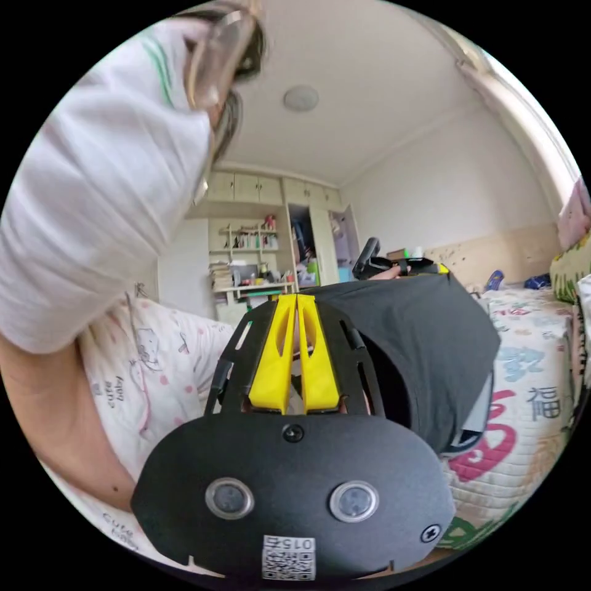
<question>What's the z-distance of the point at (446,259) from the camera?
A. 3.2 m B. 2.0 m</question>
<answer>B. 2.0 m</answer>
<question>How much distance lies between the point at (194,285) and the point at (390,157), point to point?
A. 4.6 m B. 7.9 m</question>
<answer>A. 4.6 m</answer>
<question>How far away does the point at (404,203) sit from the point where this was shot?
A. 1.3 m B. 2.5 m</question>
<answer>B. 2.5 m</answer>
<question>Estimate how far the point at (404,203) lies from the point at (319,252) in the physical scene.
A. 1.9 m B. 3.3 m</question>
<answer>A. 1.9 m</answer>
